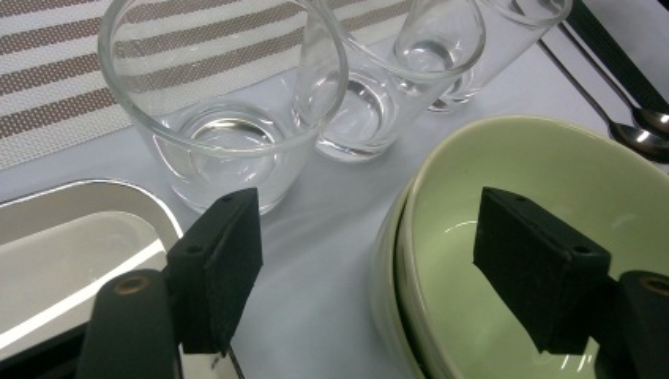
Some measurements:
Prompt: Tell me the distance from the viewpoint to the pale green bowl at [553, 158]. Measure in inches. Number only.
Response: 5.9

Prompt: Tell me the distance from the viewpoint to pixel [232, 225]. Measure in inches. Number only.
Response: 3.1

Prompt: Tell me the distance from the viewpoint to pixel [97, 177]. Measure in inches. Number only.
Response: 6.3

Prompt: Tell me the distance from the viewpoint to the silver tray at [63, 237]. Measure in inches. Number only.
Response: 5.6

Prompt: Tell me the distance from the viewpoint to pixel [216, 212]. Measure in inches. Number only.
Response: 3.3

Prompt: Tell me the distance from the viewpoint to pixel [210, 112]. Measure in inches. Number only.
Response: 7.4

